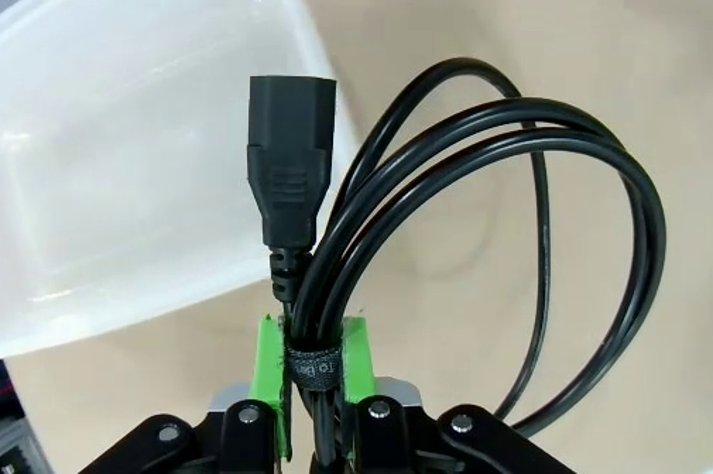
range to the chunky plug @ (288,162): 5 inches.
